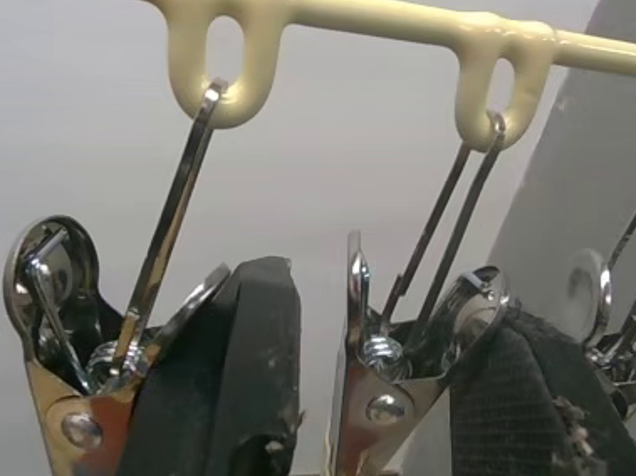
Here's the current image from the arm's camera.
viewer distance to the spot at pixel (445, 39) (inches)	4.1
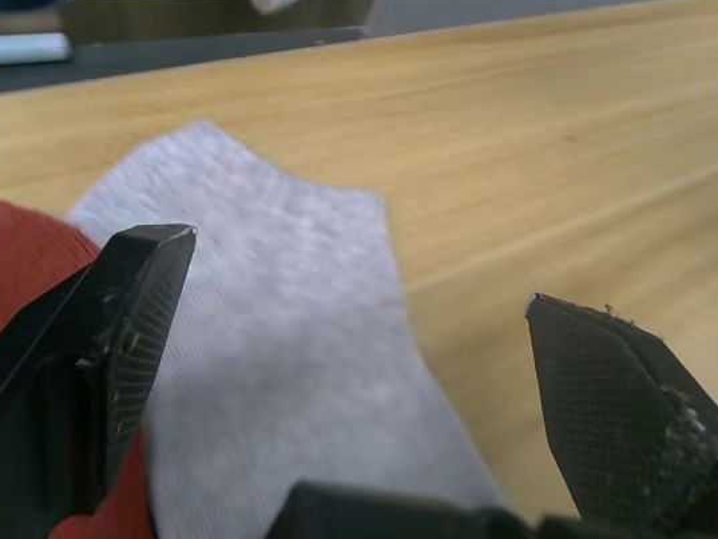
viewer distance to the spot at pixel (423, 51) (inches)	8.5
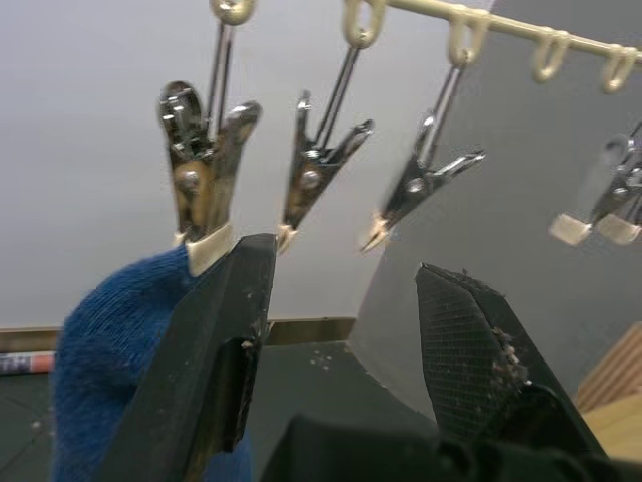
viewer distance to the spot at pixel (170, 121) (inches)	6.4
